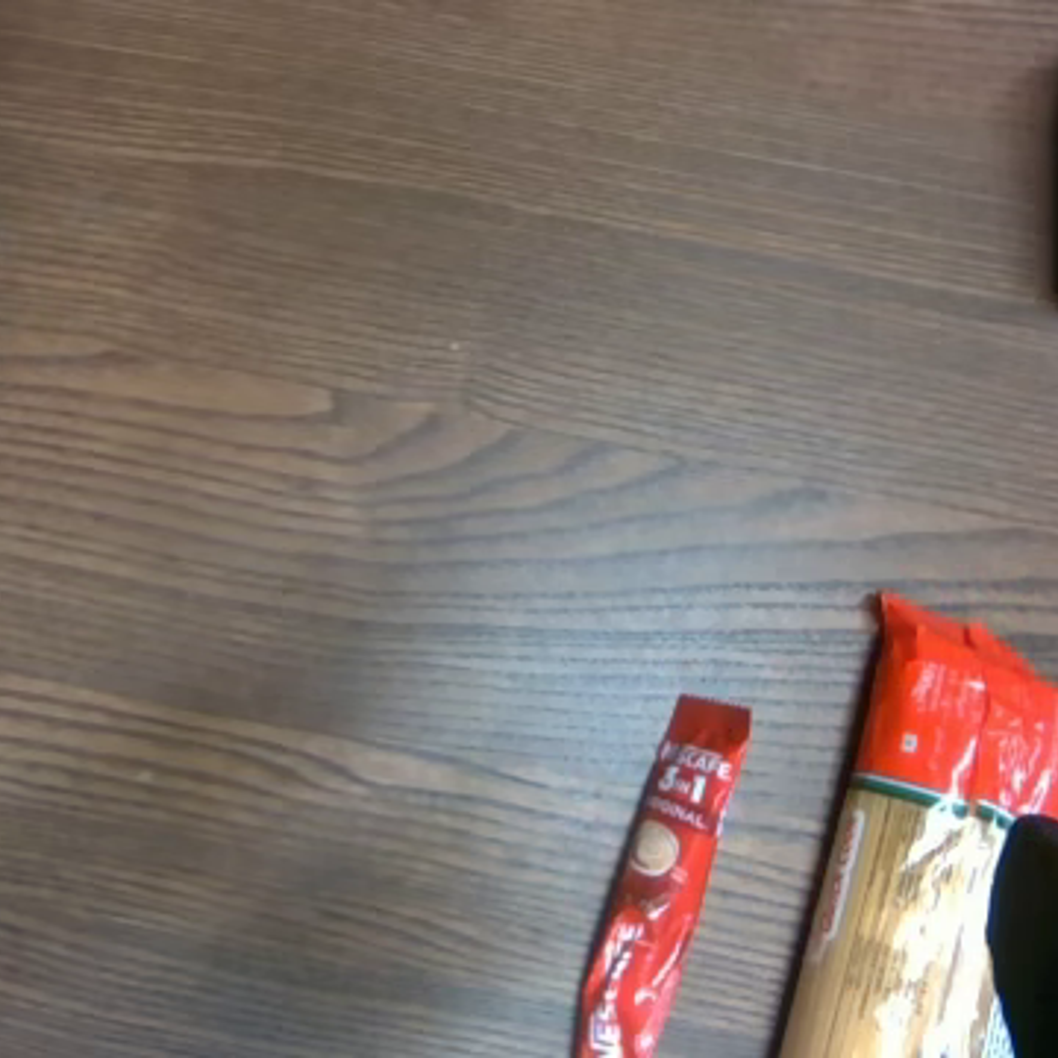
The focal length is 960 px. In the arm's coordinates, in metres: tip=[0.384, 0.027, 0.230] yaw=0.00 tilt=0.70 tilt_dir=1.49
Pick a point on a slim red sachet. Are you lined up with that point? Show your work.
Slim red sachet: pixel (630, 988)
Spot straight below the gripper: (425, 801)
Offset right in the picture ≈ 0.067 m
Offset up in the picture ≈ -0.058 m
Picture right, in the arm's axes = (cos(yaw), sin(yaw)) = (cos(0.00), sin(0.00)) = (1.000, 0.000)
Picture up, in the arm's axes = (-sin(yaw), cos(yaw)) = (0.000, 1.000)
Move = offset right · picture right + offset up · picture up = 0.067 · (1.000, 0.000) + (-0.058) · (0.000, 1.000) = (0.067, -0.058) m
Goal = tip + move = (0.384, 0.027) + (0.067, -0.058) = (0.451, -0.031) m
Length of the move = √(0.067² + (-0.058)²) = 0.089 m
Lined up (within 0.02 m)? 0.089 ≥ 0.02, so no
